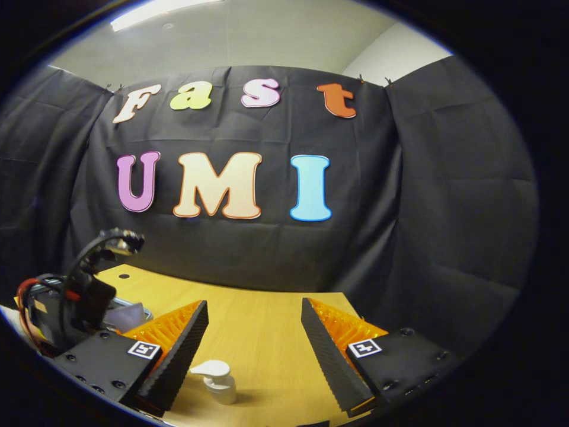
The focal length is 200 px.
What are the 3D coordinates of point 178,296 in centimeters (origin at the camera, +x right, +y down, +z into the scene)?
(-40.4, 37.0, 59.0)

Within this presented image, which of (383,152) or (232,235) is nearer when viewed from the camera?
(232,235)

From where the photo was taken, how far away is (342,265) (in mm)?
848

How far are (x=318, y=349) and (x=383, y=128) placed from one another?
1.153 meters

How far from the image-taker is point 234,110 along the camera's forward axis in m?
0.788

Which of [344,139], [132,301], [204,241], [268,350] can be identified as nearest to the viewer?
[268,350]

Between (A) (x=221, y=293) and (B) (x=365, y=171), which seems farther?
(B) (x=365, y=171)

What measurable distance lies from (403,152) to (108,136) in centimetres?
171.9

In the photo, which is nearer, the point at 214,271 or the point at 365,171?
the point at 214,271

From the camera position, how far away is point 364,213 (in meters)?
0.850

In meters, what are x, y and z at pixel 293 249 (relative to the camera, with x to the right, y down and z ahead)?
(0.042, 0.173, 0.799)

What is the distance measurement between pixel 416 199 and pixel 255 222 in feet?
2.577

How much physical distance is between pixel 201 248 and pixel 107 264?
63.6 cm

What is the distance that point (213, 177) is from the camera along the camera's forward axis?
76.0 centimetres

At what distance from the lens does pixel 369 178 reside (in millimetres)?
848

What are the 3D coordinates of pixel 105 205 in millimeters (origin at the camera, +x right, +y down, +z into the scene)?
(-942, -60, 669)

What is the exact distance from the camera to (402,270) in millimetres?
776

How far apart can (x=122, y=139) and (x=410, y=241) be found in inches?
64.21

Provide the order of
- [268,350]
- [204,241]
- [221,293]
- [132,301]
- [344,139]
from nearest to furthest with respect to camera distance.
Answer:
[268,350] < [132,301] < [221,293] < [204,241] < [344,139]

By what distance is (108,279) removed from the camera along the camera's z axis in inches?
20.49

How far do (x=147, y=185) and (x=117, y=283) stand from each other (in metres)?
0.534

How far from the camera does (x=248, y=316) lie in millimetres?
551

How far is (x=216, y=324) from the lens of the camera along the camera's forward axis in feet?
1.542
